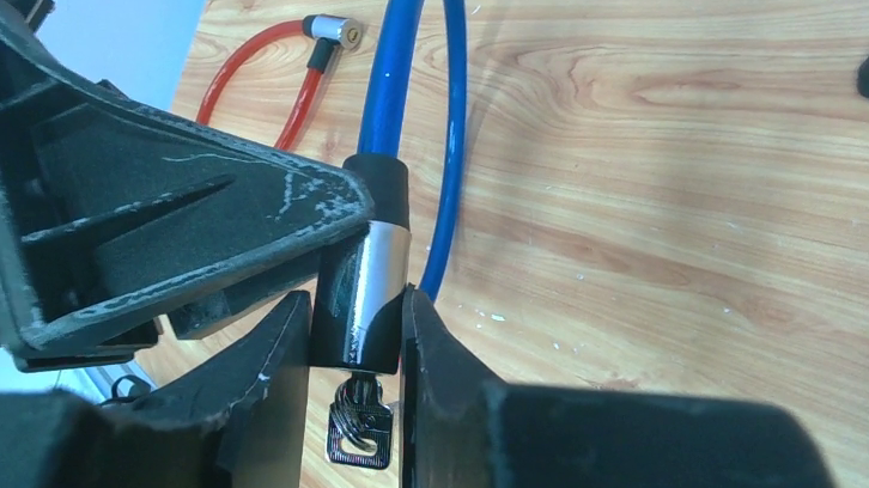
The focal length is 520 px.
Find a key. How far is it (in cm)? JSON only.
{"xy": [359, 428], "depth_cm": 12.6}
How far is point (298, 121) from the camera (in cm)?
45.8
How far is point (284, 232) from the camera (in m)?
0.126
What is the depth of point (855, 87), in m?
0.222
